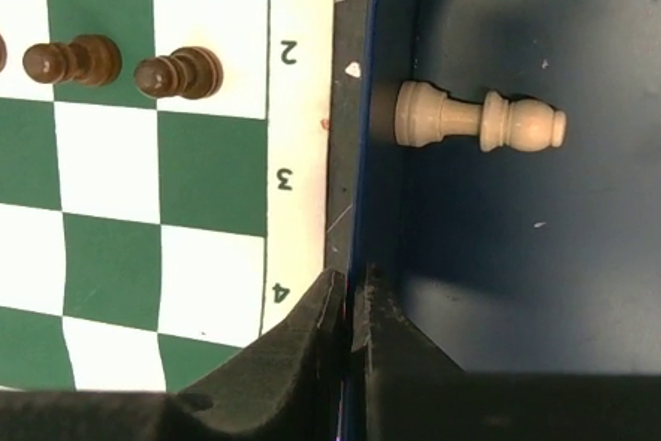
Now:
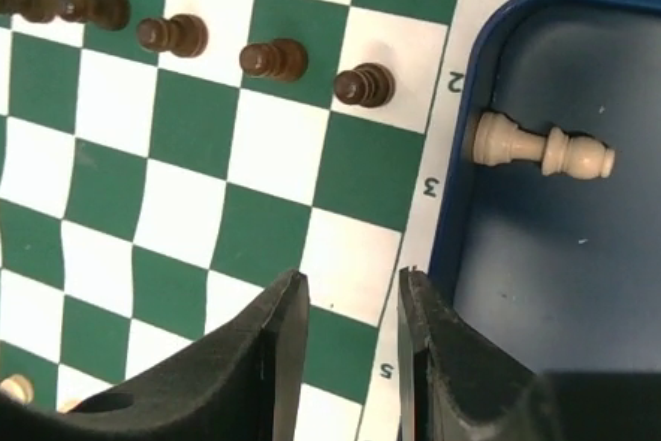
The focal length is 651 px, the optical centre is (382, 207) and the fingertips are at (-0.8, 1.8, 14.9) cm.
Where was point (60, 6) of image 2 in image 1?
out of view
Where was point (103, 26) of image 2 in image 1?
out of view
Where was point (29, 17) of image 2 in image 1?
out of view
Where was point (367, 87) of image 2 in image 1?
[175, 75]
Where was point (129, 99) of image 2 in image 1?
out of view
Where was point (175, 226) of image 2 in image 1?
[18, 273]
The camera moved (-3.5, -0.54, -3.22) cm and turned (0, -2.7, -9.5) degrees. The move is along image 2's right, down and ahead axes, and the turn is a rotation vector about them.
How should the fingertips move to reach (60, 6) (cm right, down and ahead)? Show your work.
Match in image 1: out of view, so can't triangulate
Depth ~ 23.0 cm
Right of the camera ~ -11.5 cm
Down from the camera ~ -7.2 cm
Offset = (right, down, depth) - fingertips = (-11.5, -7.2, 23.0) - (-0.8, 1.8, 14.9) = (-10.7, -9.0, 8.1) cm
Would the fingertips close on that exact spot? no
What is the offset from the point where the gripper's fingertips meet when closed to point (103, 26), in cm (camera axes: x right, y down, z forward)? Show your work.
Match in image 1: out of view, so can't triangulate
Depth ~ 24.7 cm
Right of the camera = (x - centre x) * depth / focal length = (103 - 382) * 24.7 / 651 = -10.6 cm
Down from the camera = (y - centre y) * depth / focal length = (26 - 207) * 24.7 / 651 = -6.9 cm
Offset = (right, down, depth) - fingertips = (-10.6, -6.9, 24.7) - (-0.8, 1.8, 14.9) = (-9.8, -8.7, 9.8) cm
Would the fingertips close on that exact spot? no
